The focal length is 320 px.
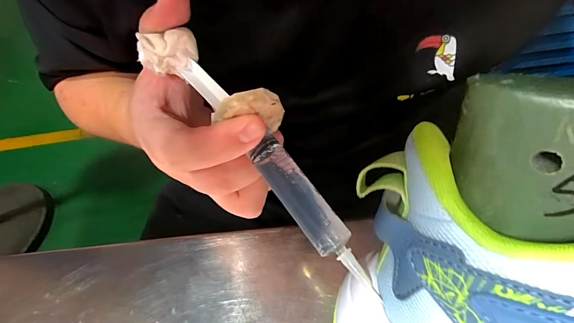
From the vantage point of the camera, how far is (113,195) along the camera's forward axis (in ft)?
4.96

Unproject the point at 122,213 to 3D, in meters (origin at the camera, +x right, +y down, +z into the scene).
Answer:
(-0.760, 0.239, 1.472)

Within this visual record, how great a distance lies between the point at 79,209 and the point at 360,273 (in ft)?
4.86

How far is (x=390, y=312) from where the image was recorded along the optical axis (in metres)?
0.13

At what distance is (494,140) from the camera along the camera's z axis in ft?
0.32

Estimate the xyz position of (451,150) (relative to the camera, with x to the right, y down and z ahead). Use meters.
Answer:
(0.056, -0.004, 0.108)

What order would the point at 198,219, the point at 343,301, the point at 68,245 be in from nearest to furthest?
the point at 343,301, the point at 198,219, the point at 68,245

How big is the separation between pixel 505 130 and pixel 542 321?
0.184ft

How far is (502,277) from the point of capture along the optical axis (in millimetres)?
96

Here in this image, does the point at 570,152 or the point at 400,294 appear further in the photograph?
the point at 400,294

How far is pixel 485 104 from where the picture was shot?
9.6 cm

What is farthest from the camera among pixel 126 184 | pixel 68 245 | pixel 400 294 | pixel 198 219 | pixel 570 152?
pixel 126 184

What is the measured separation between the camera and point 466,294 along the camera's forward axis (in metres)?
0.10

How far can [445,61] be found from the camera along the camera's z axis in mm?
220

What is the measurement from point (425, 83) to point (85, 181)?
1.63 metres

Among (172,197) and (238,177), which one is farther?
(172,197)

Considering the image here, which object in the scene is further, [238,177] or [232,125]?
[238,177]

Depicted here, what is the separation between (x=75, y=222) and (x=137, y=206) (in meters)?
0.32

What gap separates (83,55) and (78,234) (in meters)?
1.21

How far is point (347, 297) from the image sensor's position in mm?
145

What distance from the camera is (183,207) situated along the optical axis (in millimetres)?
428

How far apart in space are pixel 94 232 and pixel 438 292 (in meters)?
1.47

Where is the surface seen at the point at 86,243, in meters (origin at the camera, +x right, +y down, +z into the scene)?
(-0.766, 0.312, 1.215)
